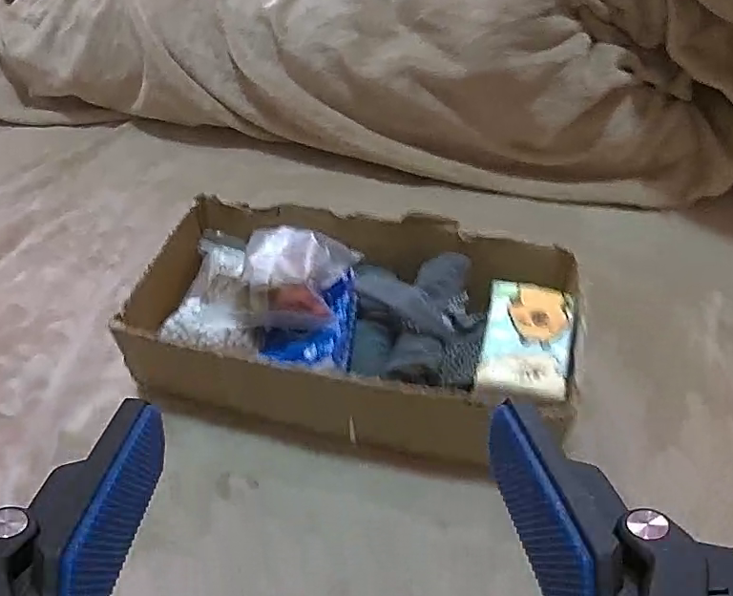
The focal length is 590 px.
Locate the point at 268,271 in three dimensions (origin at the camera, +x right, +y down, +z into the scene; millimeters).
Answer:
(-54, -14, 321)

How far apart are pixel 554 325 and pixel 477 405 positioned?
6.6 centimetres

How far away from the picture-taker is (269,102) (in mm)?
516

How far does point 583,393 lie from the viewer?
350 mm

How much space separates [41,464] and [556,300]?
0.320 m

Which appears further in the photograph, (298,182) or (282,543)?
(298,182)

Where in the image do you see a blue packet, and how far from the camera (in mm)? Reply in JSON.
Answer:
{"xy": [305, 336], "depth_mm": 329}

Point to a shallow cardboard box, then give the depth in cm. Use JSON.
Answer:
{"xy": [336, 409], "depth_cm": 30.0}

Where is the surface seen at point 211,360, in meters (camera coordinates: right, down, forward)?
(-0.080, 0.033, 0.296)

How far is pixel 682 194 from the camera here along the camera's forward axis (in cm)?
47.4

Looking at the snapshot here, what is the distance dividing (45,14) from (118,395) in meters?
0.518

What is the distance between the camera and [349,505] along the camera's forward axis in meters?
0.303

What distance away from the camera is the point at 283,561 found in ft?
0.932

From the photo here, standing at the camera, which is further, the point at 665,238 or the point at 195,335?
the point at 665,238

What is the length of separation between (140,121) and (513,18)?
42.8 cm

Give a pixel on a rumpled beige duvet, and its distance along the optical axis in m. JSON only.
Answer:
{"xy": [527, 27], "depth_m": 0.418}

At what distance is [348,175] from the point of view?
522 millimetres

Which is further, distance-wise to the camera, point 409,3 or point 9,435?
point 409,3

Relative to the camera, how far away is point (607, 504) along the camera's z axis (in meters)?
0.088

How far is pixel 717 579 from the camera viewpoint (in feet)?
0.240

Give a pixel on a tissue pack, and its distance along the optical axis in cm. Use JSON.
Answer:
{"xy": [531, 336], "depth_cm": 29.3}
